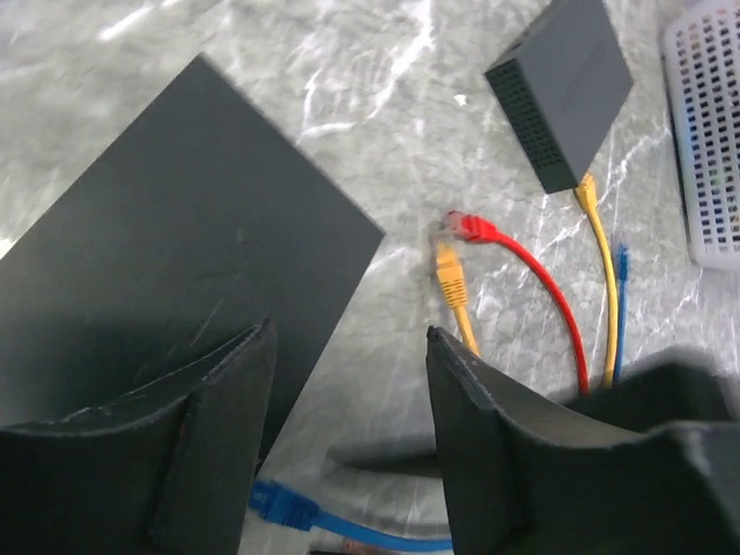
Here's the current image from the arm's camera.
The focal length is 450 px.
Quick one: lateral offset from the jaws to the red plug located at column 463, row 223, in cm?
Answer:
right: 5.9 centimeters
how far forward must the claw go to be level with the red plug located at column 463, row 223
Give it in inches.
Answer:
around 4.4 inches
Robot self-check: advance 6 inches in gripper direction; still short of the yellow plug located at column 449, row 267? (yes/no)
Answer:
no
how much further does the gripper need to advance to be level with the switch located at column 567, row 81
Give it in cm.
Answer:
around 22.8 centimeters
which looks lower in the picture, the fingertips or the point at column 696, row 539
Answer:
the point at column 696, row 539
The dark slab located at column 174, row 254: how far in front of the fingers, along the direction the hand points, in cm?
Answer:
around 1.5 centimeters
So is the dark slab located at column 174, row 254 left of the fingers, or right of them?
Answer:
left
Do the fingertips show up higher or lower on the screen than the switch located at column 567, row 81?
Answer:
lower
